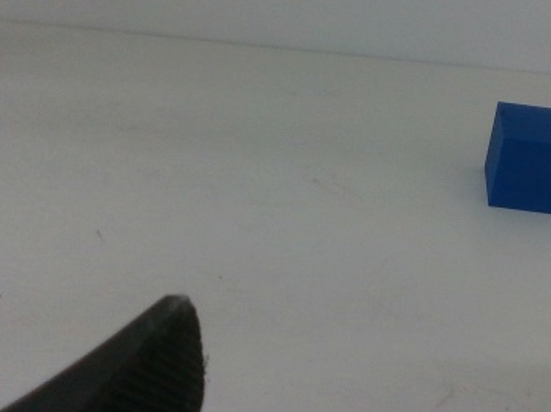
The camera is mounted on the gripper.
Operator: Am I, at my fingertips, closer than 20 inches to the blue cube? Return a boolean.
Robot: True
